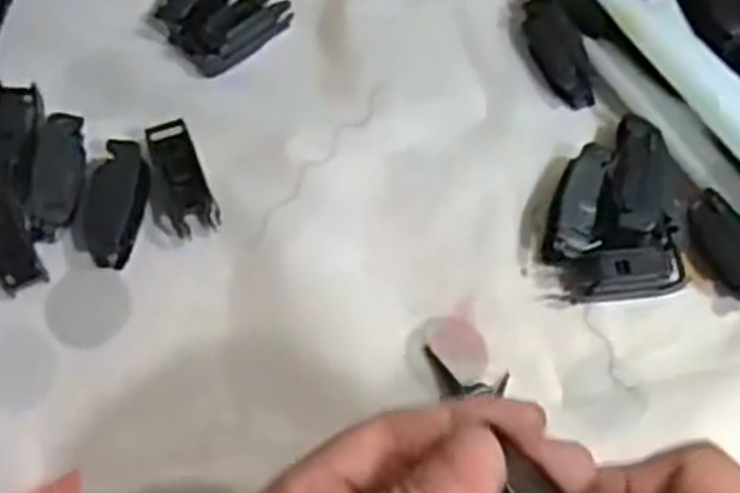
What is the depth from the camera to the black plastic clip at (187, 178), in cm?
37.0
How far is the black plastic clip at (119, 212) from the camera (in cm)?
36.5
